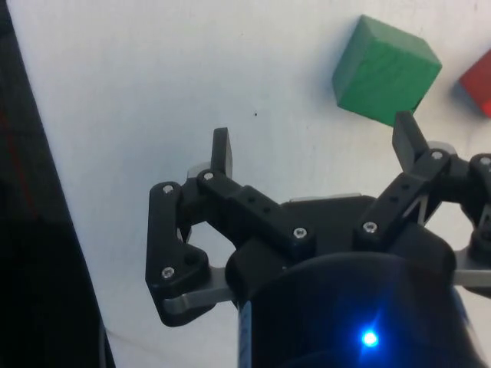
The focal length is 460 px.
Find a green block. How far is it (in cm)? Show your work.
Pixel: (386, 72)
Edges: (365, 116), (406, 32)
Size in pixels = sqrt((406 - 365)**2 + (116 - 32)**2) = 93 px
True size ~ 6.6 cm
Depth = focal length * true size / size in pixels = 460 * 6.6 / 93 = 32.6 cm
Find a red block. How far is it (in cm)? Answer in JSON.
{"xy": [476, 80], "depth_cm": 33.0}
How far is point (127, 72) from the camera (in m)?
0.37
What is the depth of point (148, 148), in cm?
40.5
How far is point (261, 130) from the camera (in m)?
0.39
